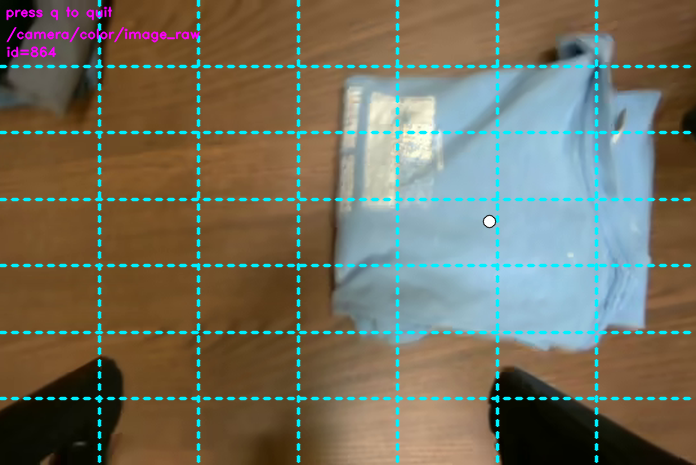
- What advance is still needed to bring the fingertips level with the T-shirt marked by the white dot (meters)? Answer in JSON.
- {"result_m": 0.226}
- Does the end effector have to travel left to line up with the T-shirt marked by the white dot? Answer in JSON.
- {"result": false}
